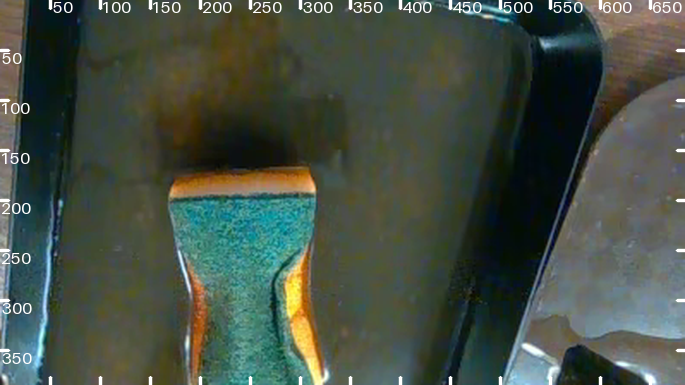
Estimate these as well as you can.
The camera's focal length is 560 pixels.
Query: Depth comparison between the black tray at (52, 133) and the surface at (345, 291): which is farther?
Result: The surface at (345, 291)
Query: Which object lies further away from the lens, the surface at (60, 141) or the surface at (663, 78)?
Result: The surface at (663, 78)
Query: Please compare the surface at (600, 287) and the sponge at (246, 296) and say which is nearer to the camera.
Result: The sponge at (246, 296)
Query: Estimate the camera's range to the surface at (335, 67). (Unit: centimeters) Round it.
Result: Roughly 22 cm
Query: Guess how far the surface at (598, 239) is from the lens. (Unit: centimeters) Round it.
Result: Roughly 26 cm
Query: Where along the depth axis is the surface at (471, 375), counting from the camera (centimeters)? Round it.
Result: Roughly 25 cm
